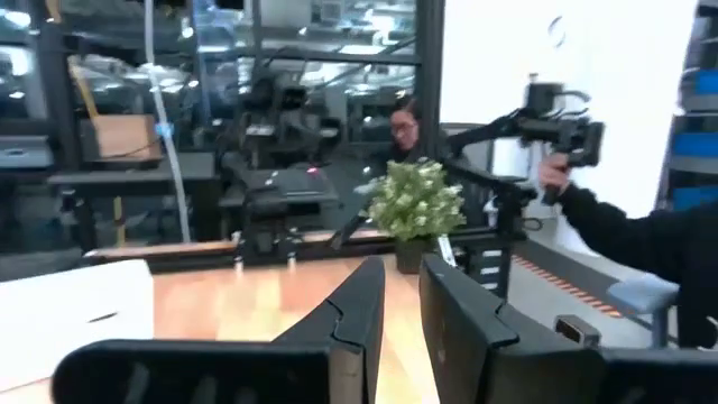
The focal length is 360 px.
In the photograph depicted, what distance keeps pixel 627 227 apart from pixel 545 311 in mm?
1978

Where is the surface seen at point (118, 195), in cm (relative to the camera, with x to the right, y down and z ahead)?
(-65.4, -2.7, 96.6)

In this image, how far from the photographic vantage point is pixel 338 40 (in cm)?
313.6

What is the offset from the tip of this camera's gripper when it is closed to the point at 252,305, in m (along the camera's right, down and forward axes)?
(-0.189, 0.145, 0.484)

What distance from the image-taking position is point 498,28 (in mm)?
2954

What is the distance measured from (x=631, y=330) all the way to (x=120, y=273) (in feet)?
8.679

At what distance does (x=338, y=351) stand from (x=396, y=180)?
65.1cm

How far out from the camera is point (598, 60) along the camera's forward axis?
2523 millimetres

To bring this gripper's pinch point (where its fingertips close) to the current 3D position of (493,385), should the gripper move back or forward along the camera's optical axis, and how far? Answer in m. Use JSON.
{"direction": "back", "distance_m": 0.054}

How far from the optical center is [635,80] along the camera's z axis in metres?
2.350

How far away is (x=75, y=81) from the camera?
36.62 inches

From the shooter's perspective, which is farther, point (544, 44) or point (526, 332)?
point (544, 44)

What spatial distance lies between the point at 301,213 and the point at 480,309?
1.025 meters

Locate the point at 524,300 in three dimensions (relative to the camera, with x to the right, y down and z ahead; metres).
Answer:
(1.135, 0.660, 2.529)

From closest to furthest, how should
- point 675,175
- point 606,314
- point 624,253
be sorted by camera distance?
1. point 624,253
2. point 606,314
3. point 675,175

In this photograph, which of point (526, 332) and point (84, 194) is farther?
point (84, 194)

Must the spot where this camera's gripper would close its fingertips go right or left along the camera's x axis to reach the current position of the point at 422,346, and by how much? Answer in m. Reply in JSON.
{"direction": "right", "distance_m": 0.072}

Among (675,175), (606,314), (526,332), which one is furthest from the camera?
(675,175)

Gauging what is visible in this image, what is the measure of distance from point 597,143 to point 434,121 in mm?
324

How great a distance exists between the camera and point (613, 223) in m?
0.661

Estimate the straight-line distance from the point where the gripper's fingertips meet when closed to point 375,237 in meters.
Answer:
0.758

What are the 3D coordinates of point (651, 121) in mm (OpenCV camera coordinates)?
(1863, -542, 2315)

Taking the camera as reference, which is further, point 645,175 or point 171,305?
point 645,175

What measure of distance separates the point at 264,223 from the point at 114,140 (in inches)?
26.90

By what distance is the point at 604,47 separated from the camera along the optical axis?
2491mm

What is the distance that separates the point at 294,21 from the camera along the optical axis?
3016mm

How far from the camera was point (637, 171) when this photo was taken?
2.394 metres
